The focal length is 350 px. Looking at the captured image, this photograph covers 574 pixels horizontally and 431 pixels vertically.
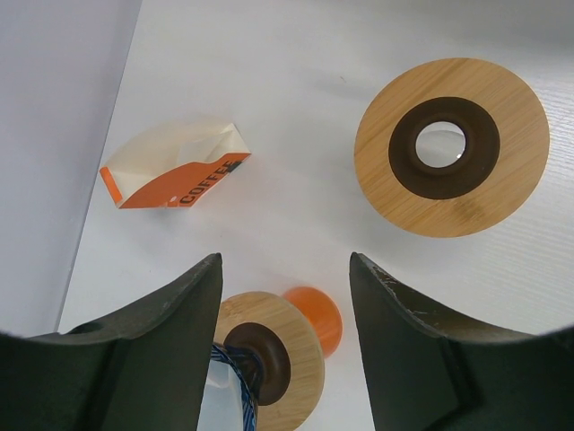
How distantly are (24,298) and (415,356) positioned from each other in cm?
70.8

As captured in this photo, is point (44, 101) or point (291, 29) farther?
point (44, 101)

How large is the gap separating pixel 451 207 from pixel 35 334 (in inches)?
28.57

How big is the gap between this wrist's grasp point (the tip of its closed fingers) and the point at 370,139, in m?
0.14

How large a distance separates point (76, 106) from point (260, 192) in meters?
0.34

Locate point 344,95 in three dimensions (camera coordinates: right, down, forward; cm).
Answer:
(6.5, -14.5, 41.3)

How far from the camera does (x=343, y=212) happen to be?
0.41 meters

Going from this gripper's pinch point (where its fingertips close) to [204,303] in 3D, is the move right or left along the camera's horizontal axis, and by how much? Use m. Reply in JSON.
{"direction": "left", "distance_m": 0.027}

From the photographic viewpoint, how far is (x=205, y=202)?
499 millimetres

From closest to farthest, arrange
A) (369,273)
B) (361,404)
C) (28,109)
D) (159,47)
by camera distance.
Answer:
(369,273) → (361,404) → (28,109) → (159,47)

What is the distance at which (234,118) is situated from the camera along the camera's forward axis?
0.48 meters

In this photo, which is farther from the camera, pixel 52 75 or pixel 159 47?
pixel 159 47

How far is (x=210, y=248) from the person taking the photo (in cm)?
49.4

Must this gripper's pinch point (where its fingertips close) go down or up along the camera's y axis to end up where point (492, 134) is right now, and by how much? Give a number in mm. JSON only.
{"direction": "up", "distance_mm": 70}

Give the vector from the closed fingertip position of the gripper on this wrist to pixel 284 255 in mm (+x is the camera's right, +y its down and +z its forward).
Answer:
(-5, 29, 292)

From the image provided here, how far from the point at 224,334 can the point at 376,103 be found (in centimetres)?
22.8

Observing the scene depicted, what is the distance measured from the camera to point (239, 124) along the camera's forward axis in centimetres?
47.8

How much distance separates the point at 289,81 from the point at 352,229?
0.20 meters

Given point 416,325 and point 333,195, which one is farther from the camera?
point 333,195

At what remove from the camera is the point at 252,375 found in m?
0.25

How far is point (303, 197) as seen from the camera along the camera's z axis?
43.3 centimetres

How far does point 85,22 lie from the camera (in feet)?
1.69

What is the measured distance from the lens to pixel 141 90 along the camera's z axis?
56.4cm

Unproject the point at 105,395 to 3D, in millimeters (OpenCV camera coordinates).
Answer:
(-31, 30, 59)

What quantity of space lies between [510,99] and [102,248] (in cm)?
60.9

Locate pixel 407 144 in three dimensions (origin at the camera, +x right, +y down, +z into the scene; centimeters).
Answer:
(7.9, -5.0, 23.6)

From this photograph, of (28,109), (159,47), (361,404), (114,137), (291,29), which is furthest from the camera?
(114,137)
